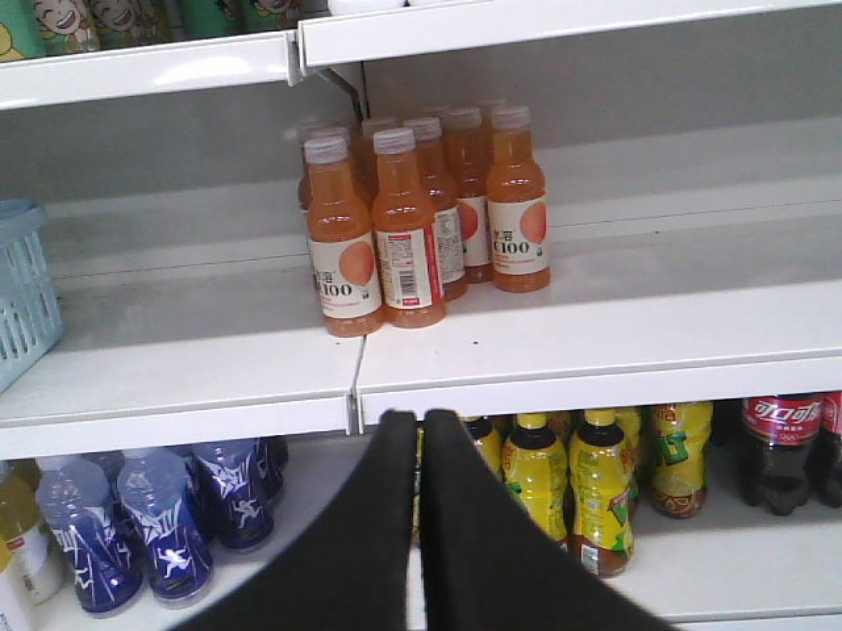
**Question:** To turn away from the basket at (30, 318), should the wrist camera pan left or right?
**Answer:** right

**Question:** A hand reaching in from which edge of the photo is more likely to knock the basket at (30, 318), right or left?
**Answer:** left

